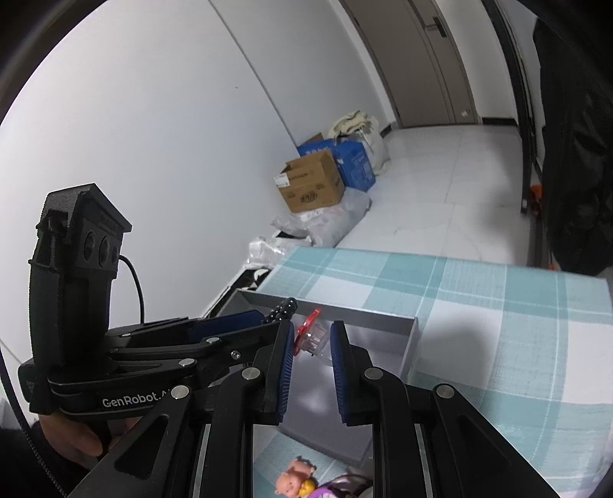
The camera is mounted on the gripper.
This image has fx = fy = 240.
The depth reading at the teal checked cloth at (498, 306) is 16 cm.
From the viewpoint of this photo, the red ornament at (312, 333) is 13 cm away.
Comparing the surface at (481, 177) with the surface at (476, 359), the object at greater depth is the surface at (481, 177).
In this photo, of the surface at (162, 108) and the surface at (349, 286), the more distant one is the surface at (162, 108).
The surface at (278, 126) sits 108 cm from the camera.
